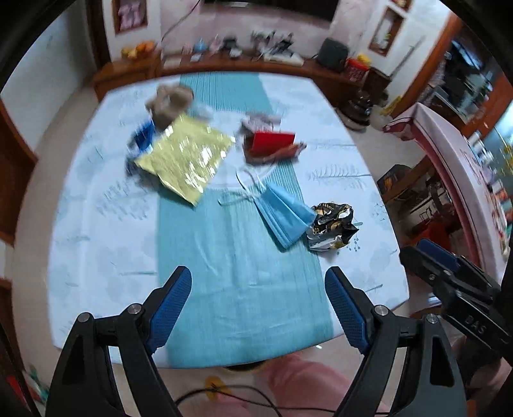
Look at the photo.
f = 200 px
What gripper opening do I need for the red packet located at (273, 144)?
A) 1.8 centimeters
B) 3.8 centimeters
C) 2.6 centimeters
D) 5.5 centimeters
B) 3.8 centimeters
